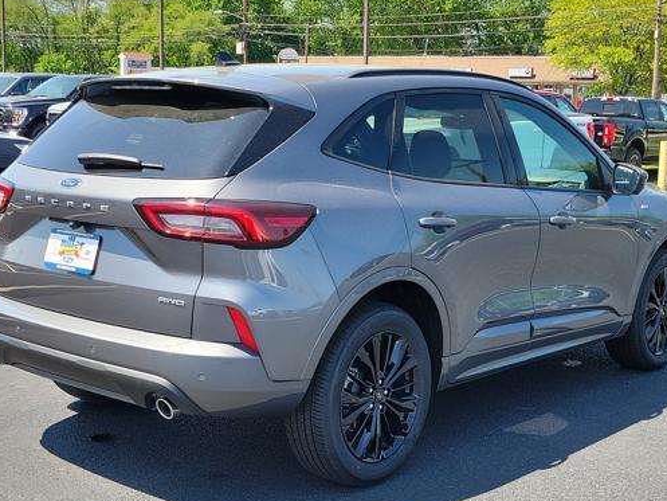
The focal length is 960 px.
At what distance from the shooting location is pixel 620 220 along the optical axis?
5675 millimetres

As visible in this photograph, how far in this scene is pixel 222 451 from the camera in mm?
4698

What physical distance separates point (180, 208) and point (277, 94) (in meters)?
0.73

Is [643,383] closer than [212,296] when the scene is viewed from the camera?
No

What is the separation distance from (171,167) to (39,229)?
74cm

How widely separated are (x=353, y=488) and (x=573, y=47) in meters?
61.2

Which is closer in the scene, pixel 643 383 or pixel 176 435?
pixel 176 435

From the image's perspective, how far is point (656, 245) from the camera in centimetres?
602

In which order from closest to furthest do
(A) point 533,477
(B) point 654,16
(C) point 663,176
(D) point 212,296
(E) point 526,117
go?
(D) point 212,296, (A) point 533,477, (E) point 526,117, (C) point 663,176, (B) point 654,16

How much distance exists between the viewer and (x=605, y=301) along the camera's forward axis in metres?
5.65

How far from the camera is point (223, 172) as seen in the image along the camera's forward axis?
3808 mm

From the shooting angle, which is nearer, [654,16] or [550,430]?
[550,430]

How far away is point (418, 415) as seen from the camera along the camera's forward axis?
176 inches

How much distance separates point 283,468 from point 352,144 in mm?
1544

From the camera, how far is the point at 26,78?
24393 mm

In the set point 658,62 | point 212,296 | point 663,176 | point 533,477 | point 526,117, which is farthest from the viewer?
point 658,62

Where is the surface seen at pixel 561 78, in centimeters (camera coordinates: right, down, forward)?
(1841, -1386, 7778)

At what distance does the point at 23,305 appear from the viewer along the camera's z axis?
4254 mm

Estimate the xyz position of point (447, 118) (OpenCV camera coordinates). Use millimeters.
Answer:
(576, -664, 4868)

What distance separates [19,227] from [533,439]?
8.97ft

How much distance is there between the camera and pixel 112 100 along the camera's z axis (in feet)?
14.5

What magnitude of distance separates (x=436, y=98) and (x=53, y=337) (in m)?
2.18

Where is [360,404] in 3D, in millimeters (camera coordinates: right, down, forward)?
(118, 676, 4233)
